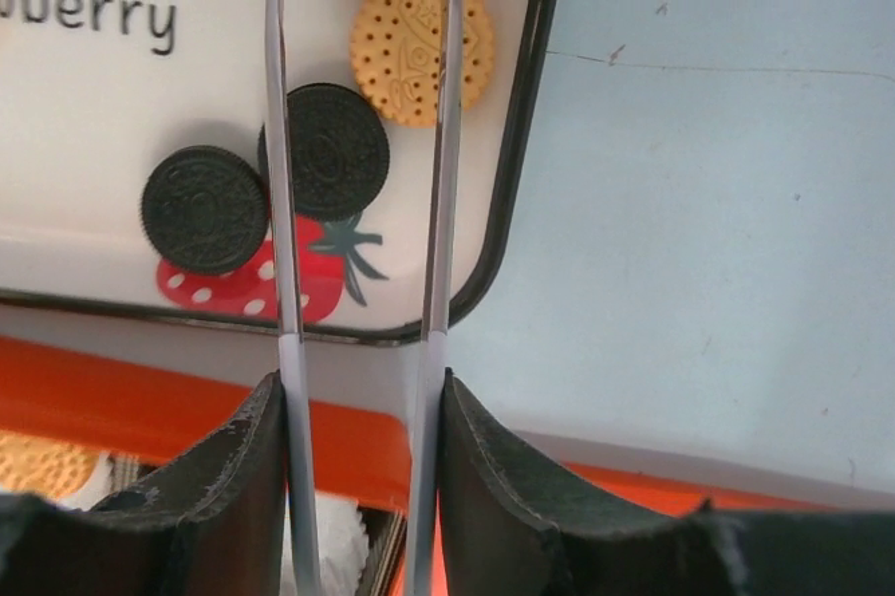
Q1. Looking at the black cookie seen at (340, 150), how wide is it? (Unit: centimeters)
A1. 3.4cm

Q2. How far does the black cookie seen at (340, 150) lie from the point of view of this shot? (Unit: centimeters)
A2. 20.0cm

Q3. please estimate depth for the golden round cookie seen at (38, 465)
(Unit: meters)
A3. 0.237m

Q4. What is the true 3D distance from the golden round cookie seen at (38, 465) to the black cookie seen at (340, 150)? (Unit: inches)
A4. 7.0in

